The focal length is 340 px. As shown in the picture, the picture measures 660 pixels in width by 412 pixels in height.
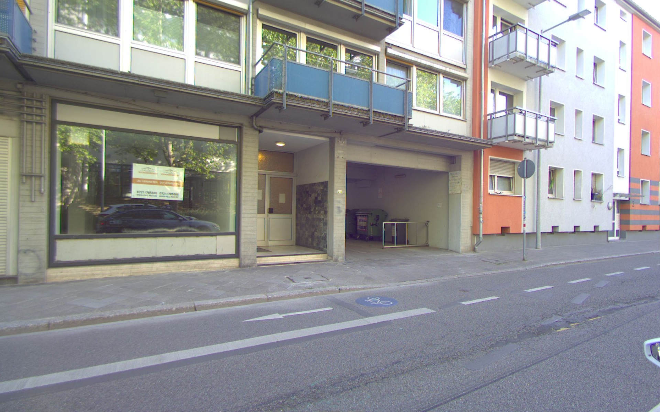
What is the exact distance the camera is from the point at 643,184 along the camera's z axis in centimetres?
2011

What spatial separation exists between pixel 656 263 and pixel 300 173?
11.5 m

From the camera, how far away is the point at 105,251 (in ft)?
22.6

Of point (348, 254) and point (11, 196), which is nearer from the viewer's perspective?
point (11, 196)

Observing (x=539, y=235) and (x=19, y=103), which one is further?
(x=539, y=235)

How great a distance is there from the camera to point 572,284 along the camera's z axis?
7.30 m

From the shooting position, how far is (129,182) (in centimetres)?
700

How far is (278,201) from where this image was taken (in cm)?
1131

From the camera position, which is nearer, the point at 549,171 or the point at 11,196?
the point at 11,196

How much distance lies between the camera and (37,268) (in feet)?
20.5

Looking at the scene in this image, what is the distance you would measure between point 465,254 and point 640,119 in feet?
56.1

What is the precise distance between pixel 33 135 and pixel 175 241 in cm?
312

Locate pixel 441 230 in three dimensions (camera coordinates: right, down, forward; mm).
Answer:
(4177, 802, 12947)

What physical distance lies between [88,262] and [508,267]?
406 inches

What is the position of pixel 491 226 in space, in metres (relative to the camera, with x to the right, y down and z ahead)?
(6.00, 0.64, 12.79)

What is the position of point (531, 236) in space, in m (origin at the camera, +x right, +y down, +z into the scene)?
(8.51, 1.17, 14.46)

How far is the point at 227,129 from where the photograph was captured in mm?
8032

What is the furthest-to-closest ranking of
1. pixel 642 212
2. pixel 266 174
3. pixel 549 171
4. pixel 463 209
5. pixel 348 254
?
pixel 642 212
pixel 549 171
pixel 463 209
pixel 266 174
pixel 348 254

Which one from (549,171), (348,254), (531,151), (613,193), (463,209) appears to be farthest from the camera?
(613,193)

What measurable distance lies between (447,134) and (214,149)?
6871mm

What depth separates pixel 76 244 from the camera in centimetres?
665

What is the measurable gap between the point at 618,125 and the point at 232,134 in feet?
68.5

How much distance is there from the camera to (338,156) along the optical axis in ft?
31.2
